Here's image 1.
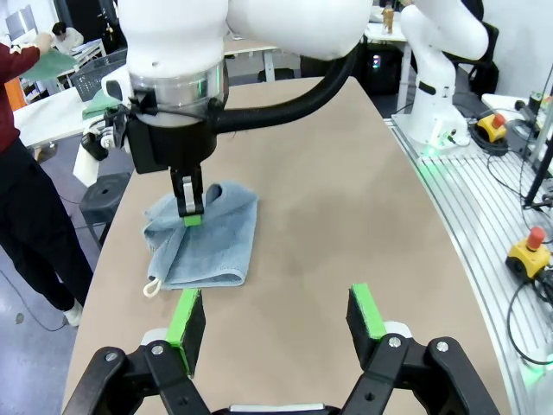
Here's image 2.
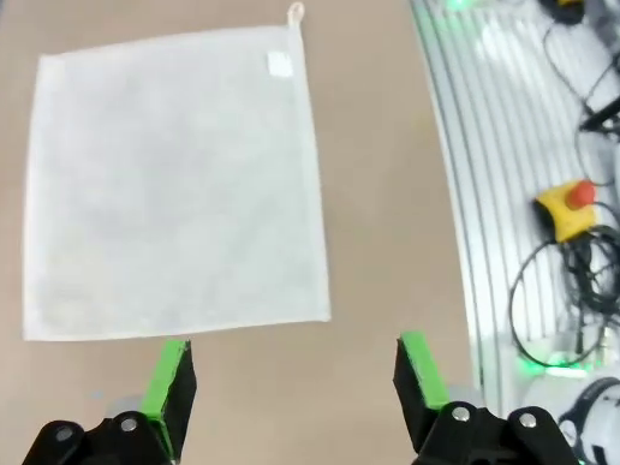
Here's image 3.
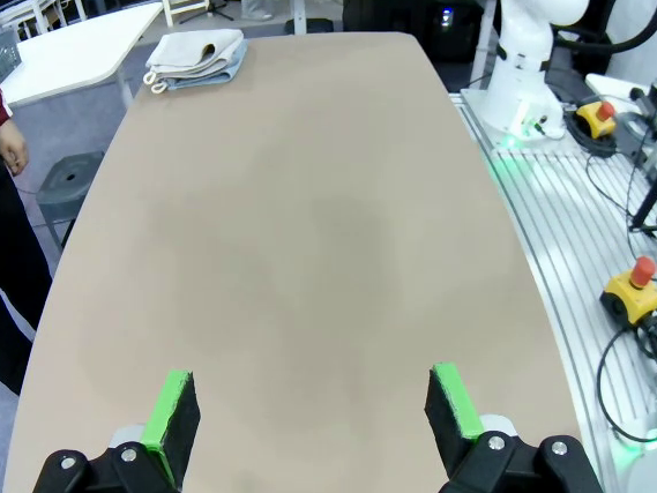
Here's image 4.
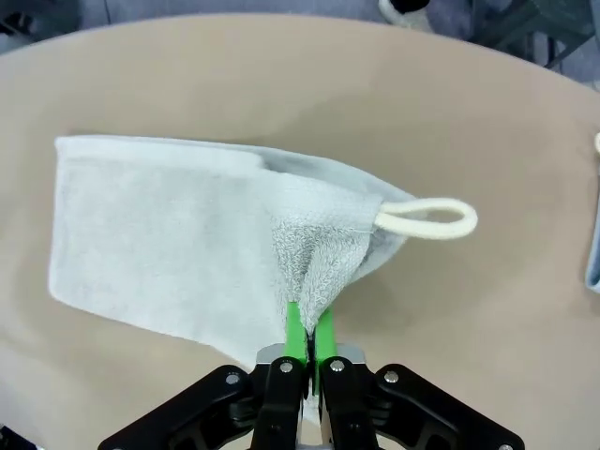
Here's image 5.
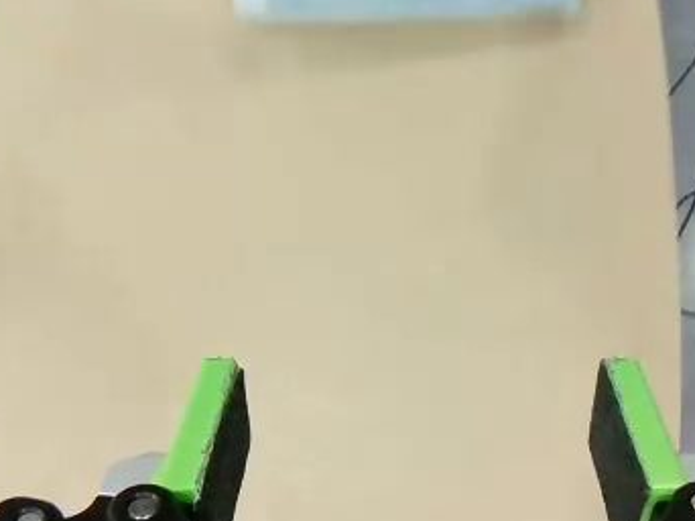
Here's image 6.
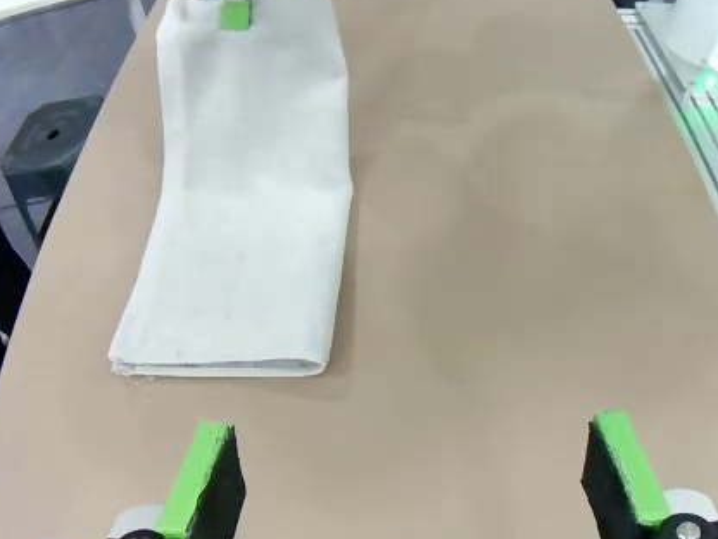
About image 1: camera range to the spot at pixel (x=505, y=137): 832 mm
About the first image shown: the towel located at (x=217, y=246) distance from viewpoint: 490 mm
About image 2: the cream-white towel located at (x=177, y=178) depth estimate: 454 mm
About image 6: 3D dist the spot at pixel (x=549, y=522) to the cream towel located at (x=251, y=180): 361 mm
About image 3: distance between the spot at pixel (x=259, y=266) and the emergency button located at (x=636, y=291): 566 mm
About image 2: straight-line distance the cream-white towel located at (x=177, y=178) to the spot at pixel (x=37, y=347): 248 mm
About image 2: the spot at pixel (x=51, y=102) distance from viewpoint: 457 mm
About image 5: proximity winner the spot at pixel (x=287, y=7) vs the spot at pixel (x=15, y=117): The spot at pixel (x=287, y=7)
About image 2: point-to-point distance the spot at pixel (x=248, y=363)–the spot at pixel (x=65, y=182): 288 mm
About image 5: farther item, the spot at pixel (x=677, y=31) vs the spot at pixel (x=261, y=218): The spot at pixel (x=677, y=31)
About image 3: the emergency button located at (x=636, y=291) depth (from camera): 528 mm
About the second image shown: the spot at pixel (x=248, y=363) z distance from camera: 426 mm
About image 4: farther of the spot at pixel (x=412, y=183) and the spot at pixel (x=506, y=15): The spot at pixel (x=506, y=15)
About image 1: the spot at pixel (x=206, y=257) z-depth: 479 mm
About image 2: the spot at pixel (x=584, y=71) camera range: 715 mm
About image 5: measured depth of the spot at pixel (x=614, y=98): 358 mm
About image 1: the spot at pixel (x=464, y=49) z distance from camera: 584 mm
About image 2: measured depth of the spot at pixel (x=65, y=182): 441 mm
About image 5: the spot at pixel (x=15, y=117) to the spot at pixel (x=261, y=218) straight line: 176 mm
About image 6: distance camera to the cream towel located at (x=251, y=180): 532 mm
